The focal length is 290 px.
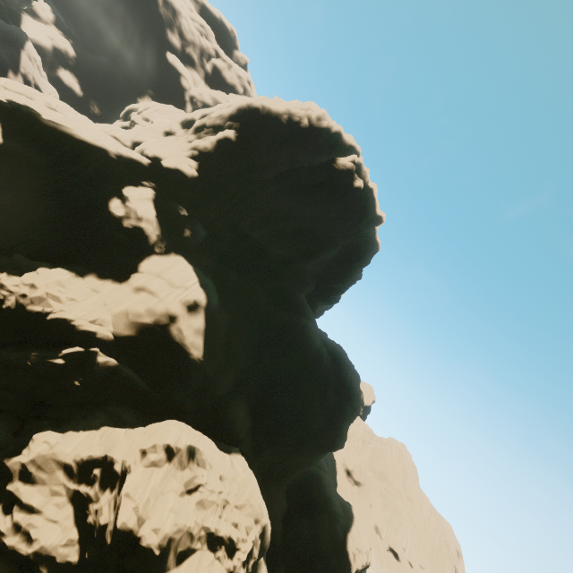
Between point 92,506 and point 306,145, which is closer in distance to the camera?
point 92,506

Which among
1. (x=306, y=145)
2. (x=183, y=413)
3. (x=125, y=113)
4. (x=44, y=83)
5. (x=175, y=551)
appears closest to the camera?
(x=175, y=551)

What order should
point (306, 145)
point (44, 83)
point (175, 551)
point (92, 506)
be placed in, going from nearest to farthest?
point (175, 551) < point (92, 506) < point (306, 145) < point (44, 83)

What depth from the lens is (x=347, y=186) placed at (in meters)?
33.3

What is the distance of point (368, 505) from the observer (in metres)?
72.1

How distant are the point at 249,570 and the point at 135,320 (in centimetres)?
1946

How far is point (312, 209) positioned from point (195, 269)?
608 inches

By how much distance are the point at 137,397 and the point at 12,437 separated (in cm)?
798

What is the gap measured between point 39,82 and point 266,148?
56.2m

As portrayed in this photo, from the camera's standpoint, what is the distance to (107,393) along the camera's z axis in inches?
874

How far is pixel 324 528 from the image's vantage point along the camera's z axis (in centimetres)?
3800

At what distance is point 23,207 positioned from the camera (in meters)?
20.7

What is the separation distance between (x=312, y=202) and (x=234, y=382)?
22.4m

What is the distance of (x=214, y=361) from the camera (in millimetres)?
28266

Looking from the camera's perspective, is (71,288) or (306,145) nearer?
(71,288)

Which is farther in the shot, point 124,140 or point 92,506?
point 124,140

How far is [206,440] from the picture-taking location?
72.0 ft

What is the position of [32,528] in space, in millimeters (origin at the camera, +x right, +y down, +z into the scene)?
(-14341, 13683, 16188)

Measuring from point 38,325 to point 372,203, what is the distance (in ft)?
124

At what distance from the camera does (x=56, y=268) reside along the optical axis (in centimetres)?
2070

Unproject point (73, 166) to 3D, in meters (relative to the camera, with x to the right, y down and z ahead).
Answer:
(-16.71, -9.46, 22.52)

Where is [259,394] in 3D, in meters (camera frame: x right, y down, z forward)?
(-3.33, 13.16, 34.94)

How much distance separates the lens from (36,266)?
65.6 ft
